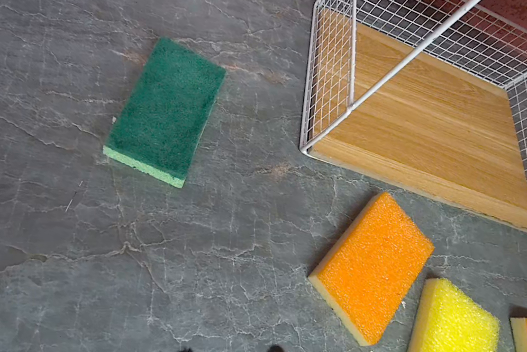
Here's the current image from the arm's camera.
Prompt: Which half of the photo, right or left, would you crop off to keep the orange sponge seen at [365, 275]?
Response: left

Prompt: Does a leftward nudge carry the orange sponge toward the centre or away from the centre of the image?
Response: toward the centre

